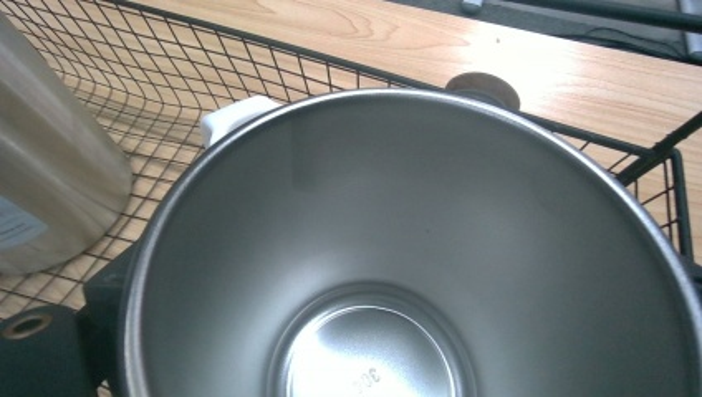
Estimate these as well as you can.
**Depth check: is the pale tumbler at [52, 189] in front of the dark round knob at [482, 86] from the camera's point of view?
[A] Yes [B] No**
[A] Yes

**From the camera, how far is point [216, 60]?
[A] 25.7 cm [B] 72.3 cm [C] 121.3 cm [D] 43.1 cm**
[A] 25.7 cm

**For this photo, is point [553, 108] or point [88, 153] closer to the camera?
[A] point [88, 153] [B] point [553, 108]**
[A] point [88, 153]

**How far does point [497, 95] lie from the point of view of this shot?
[A] 24.0 cm [B] 46.1 cm [C] 12.5 cm**
[A] 24.0 cm

**Farther one, point [111, 134] or point [669, 53]?
[A] point [111, 134] [B] point [669, 53]**
[B] point [669, 53]

